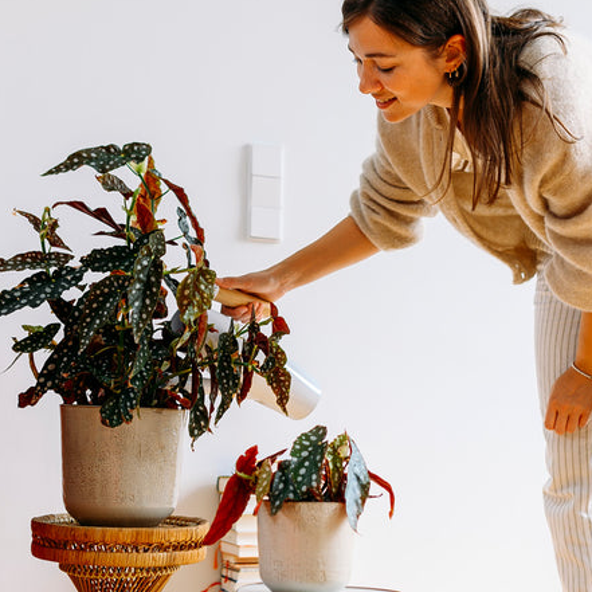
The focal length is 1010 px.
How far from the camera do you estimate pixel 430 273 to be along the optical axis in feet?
8.28

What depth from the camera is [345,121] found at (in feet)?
8.12

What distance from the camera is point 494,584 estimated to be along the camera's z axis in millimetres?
2489

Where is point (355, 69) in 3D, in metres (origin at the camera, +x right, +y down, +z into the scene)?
(0.14, -0.55, 2.50)

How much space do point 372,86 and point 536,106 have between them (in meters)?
0.23

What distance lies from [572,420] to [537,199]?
44 cm

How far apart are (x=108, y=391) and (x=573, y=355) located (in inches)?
32.4

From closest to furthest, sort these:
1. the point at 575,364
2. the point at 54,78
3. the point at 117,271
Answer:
1. the point at 117,271
2. the point at 575,364
3. the point at 54,78

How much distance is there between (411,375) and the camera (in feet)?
8.11

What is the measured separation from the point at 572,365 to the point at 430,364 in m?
0.75

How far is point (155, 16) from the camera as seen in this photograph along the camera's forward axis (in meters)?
2.31

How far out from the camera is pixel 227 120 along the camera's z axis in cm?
235

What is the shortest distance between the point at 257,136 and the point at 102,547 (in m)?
1.20

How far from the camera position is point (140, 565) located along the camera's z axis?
4.78 ft

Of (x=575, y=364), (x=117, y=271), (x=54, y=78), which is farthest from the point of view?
(x=54, y=78)

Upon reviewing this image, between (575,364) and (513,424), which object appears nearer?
(575,364)

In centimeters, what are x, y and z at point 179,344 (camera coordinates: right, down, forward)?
(-18, 7, 151)

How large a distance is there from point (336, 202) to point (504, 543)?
3.11 feet

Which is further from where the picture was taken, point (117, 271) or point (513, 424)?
point (513, 424)

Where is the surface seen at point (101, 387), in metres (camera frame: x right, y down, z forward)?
(-0.31, 0.14, 1.57)

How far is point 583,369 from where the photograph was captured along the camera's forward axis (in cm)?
173

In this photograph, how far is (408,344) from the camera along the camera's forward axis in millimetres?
2476

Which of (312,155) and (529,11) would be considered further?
(312,155)
